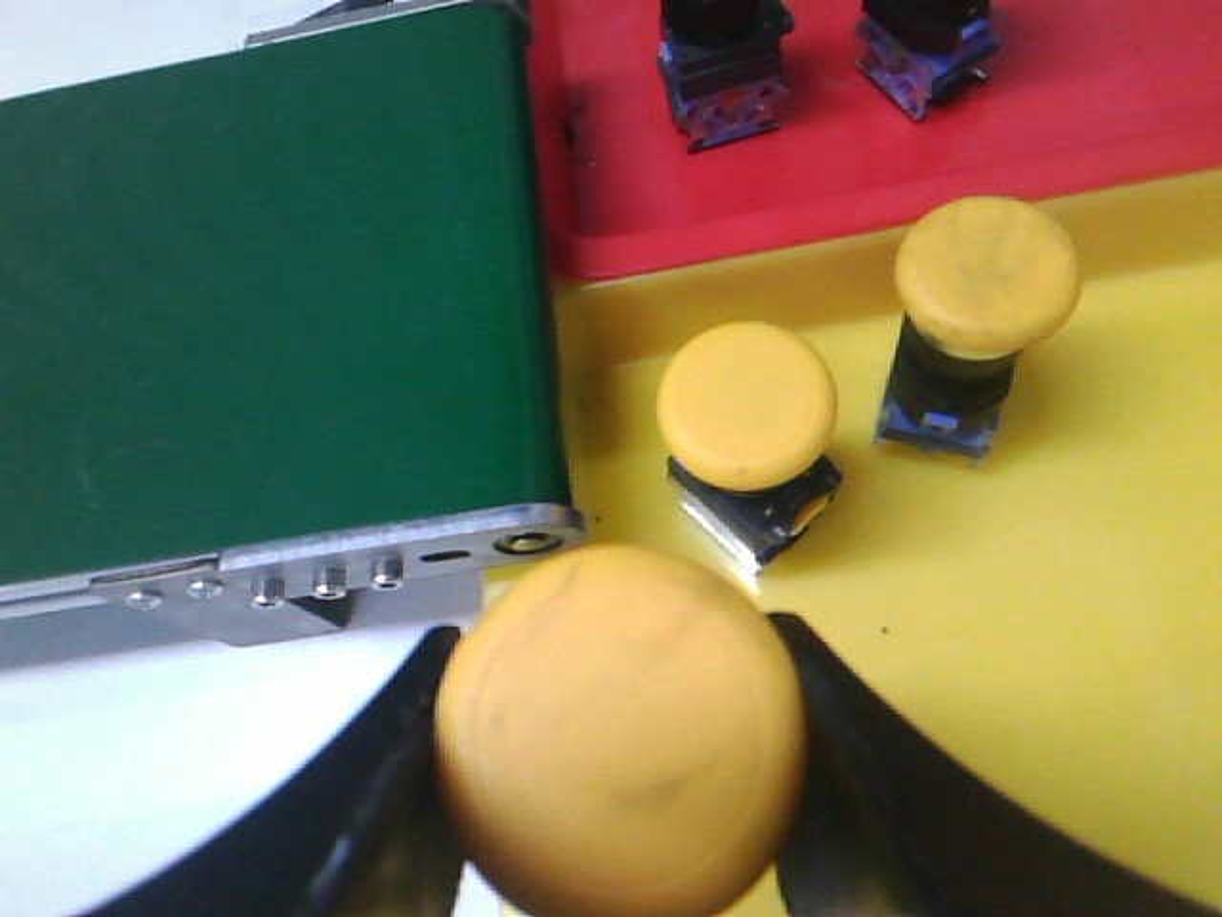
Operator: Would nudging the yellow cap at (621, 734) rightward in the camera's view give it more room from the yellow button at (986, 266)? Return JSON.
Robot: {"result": "no"}
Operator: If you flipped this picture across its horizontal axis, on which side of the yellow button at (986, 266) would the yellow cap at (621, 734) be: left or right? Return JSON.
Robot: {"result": "left"}
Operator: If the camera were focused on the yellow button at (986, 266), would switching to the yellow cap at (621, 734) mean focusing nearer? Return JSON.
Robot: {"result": "yes"}
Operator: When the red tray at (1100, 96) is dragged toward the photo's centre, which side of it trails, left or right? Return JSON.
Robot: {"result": "right"}
